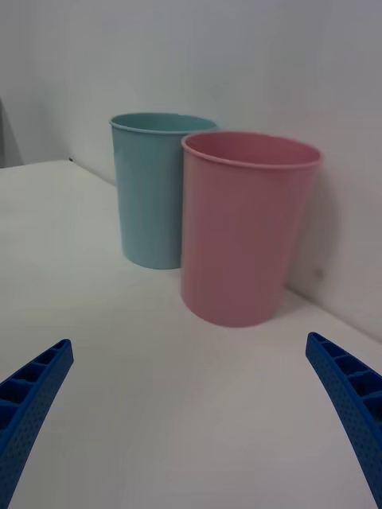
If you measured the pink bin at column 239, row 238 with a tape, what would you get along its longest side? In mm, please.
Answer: About 265 millimeters
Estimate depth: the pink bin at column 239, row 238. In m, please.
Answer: About 0.350 meters
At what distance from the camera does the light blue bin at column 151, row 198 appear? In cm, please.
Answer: About 45.4 centimeters
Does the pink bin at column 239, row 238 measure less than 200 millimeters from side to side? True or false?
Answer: True
